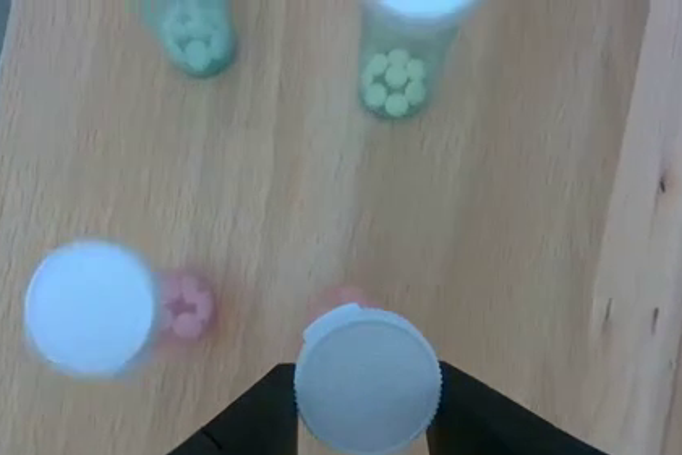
Counting the white cap at <368, 379> and the bottle at <182, 31>, how many lie further left in the image than the bottle at <182, 31>: none or one?
1. one
2. none
2.
Sweeping upward from the bottom border of the picture, would the bottle at <182, 31> be reached after the white cap at <368, 379>?
1. yes
2. no
1.
A sideways reach starts at the white cap at <368, 379> and ends at the bottle at <182, 31>. Which image direction is that, right or left?
1. left
2. right
1.
Would the bottle at <182, 31> lead if the bottle at <182, 31> and the white cap at <368, 379> got reeled in toward the camera together?
1. no
2. yes
1.
